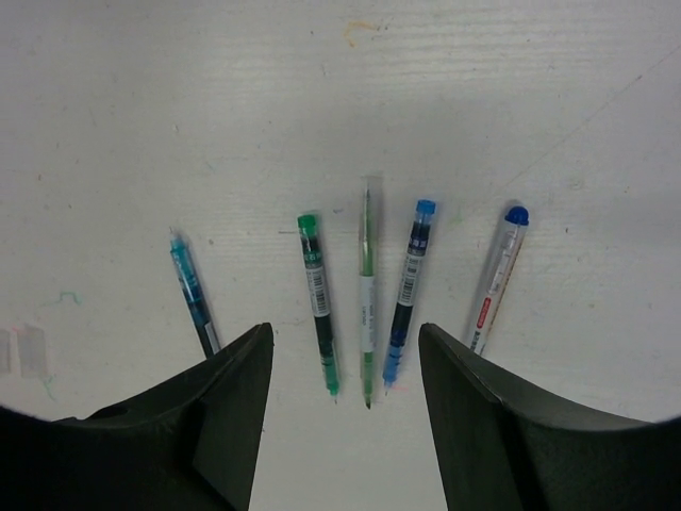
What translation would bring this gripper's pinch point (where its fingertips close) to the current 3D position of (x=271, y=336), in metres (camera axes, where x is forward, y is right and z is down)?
(-0.002, -0.026, 0.008)

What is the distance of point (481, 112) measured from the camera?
196 millimetres

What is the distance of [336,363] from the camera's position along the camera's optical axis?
0.260 meters

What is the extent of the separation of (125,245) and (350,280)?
0.471 ft

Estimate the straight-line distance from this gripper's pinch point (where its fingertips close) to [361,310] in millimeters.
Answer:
93

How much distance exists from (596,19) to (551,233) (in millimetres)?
95

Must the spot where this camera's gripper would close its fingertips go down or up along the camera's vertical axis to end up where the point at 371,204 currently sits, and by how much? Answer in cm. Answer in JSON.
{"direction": "up", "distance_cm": 4.8}

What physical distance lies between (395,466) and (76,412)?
9.81 inches

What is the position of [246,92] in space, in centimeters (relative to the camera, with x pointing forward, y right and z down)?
(21.3, -5.2, -8.7)

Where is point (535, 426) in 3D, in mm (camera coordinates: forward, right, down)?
(63, 28, 25)

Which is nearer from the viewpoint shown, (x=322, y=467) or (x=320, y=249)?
(x=320, y=249)

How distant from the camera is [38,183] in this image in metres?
0.255

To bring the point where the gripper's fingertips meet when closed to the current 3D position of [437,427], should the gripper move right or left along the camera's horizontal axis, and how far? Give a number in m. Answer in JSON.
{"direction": "right", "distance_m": 0.027}

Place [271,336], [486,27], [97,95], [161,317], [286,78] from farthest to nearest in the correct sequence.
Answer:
1. [161,317]
2. [97,95]
3. [286,78]
4. [486,27]
5. [271,336]

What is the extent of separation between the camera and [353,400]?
0.270 metres

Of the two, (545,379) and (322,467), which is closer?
(545,379)

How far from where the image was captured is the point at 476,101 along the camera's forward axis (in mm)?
195

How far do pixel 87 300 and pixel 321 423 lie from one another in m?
0.179

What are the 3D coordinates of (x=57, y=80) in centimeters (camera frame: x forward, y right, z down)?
(22.9, -16.1, -10.1)

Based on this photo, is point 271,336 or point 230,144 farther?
point 230,144

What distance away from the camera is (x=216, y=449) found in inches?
3.34

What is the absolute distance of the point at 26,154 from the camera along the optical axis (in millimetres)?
249

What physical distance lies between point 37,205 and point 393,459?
0.283 m

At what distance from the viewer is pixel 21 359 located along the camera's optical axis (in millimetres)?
313

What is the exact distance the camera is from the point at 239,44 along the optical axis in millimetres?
205

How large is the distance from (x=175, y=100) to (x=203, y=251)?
0.279 ft

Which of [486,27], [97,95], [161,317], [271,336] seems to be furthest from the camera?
[161,317]
